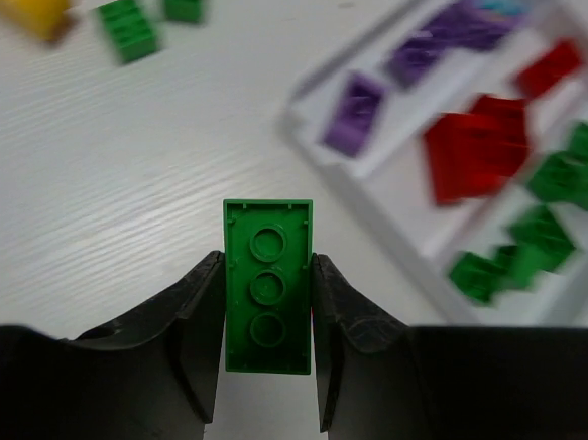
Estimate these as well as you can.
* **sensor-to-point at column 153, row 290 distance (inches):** 9.6
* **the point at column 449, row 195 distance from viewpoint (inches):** 11.6
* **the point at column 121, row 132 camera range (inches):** 9.9
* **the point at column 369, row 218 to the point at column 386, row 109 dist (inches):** 3.4
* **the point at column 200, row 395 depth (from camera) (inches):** 3.9
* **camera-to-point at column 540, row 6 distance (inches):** 14.1
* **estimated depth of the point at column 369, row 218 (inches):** 11.4
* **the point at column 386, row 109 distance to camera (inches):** 11.9
